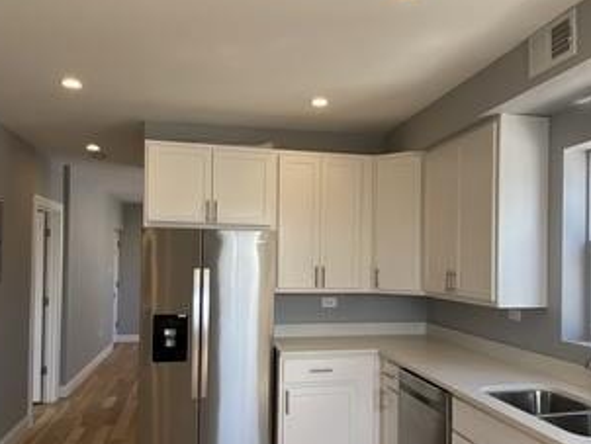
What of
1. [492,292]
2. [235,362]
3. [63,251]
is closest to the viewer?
[492,292]

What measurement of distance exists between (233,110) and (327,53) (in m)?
1.21

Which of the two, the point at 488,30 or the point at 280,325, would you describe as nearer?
the point at 488,30

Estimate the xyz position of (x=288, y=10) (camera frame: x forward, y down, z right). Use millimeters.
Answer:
(2254, -884, -21)

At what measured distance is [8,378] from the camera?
13.7ft

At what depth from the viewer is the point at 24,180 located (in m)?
4.66

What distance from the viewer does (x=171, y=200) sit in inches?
146

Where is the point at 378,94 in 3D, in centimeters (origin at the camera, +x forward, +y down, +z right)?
(340, -81, 55)

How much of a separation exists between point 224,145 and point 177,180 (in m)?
0.45

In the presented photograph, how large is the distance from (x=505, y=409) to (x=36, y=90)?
10.6 feet

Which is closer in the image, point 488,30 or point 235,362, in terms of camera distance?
point 488,30

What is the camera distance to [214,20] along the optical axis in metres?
2.36

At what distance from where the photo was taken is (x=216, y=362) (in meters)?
3.45

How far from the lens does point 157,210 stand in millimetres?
3681

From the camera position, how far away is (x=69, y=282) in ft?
19.0

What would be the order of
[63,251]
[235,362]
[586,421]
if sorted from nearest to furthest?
1. [586,421]
2. [235,362]
3. [63,251]

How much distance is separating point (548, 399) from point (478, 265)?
2.78ft

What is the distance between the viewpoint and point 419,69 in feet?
9.64

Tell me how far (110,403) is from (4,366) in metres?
1.57

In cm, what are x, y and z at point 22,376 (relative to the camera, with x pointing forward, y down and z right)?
(452, 136, -236)

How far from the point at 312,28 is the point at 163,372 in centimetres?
233

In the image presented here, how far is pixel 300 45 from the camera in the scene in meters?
2.61

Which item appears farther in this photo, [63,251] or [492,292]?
[63,251]
